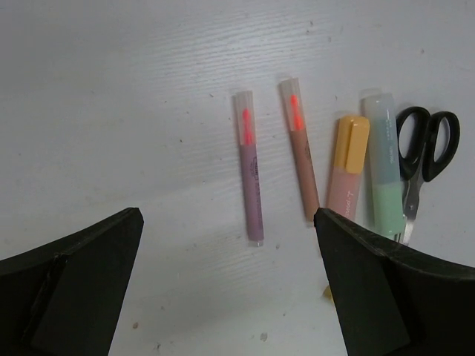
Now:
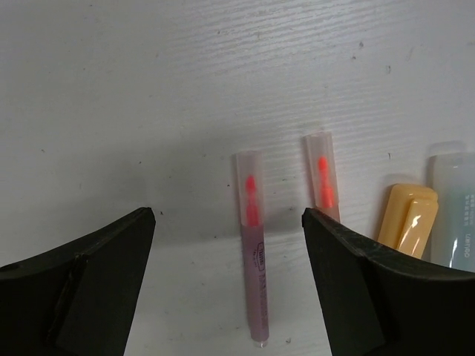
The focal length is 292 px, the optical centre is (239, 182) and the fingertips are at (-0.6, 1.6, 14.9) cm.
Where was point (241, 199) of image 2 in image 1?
[239, 127]
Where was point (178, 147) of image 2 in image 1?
[193, 90]
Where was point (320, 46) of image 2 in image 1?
[286, 23]
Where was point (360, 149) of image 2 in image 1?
[317, 93]
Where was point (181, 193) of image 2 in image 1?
[195, 124]
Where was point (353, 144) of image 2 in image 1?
[312, 89]
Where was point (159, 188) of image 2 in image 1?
[179, 121]
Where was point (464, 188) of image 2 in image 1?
[384, 115]
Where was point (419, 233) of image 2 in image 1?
[360, 146]
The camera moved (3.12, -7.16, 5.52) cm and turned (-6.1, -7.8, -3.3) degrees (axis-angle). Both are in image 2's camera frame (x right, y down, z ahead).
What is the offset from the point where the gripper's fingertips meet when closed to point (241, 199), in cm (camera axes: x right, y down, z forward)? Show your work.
Match in image 1: (239, 127)
Lens distortion: small
Corrected for the turn = (239, 127) rotated by (6.1, 7.8, 3.3) degrees = (284, 95)
Parallax in y = 95 - 199 = -104 px
Pixels from centre = 95 - 182 = -87 px
Depth = (focal length × move down - pixels from centre × move ahead) / parallax = (292 × (-7.16) - (-87) × 5.52) / (-104) = (-2090.72 - (-480.24)) / (-104) = -1610.48 / (-104) = 15.5 cm
Right of the camera = (x - centre x) × depth / focal length = (241 - 239) × 15.5 / 292 = 0.1 cm
Down from the camera = (y - centre y) × depth / focal length = (199 - 182) × 15.5 / 292 = 0.9 cm
Offset = (right, down, depth) - fingertips = (0.1, 0.9, 15.5) - (-0.6, 1.6, 14.9) = (0.7, -0.7, 0.6) cm
Between the fingers? maybe
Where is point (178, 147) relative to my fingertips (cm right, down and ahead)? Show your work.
Match in image 1: (193, 90)
Lens distortion: small
Corrected for the turn = (193, 90) rotated by (6.1, 7.8, 3.3) degrees = (239, 54)
Parallax in y = 54 - 147 = -93 px
Pixels from centre = 54 - 182 = -128 px
Depth = (focal length × move down - pixels from centre × move ahead) / parallax = (292 × (-7.16) - (-128) × 5.52) / (-93) = (-2090.72 - (-706.56)) / (-93) = -1384.16 / (-93) = 14.9 cm
Right of the camera = (x - centre x) × depth / focal length = (178 - 239) × 14.9 / 292 = -3.1 cm
Down from the camera = (y - centre y) × depth / focal length = (147 - 182) × 14.9 / 292 = -1.8 cm
Offset = (right, down, depth) - fingertips = (-3.1, -1.8, 14.9) - (-0.6, 1.6, 14.9) = (-2.5, -3.4, 0.0) cm
Between the fingers? no
